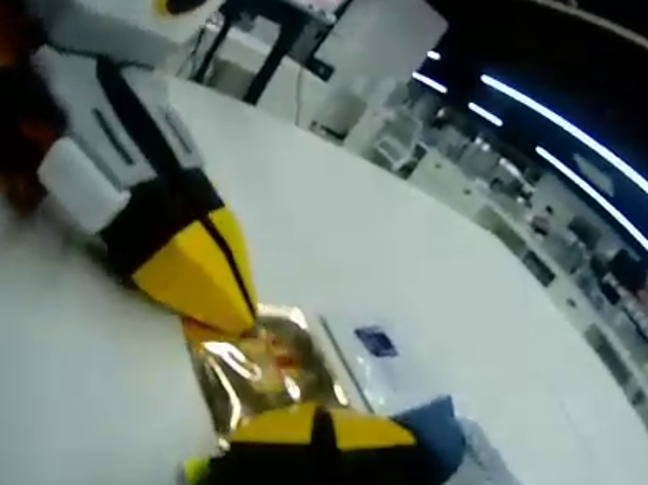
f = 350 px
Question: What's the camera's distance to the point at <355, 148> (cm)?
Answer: About 382.6 cm.

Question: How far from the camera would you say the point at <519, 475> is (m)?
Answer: I'd say 0.156 m.

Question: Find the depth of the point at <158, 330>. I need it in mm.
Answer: Approximately 119 mm.

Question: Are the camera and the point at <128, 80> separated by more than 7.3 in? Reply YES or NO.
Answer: NO

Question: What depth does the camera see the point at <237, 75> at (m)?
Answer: Maybe 1.923 m.

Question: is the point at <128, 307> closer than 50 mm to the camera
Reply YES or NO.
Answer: NO

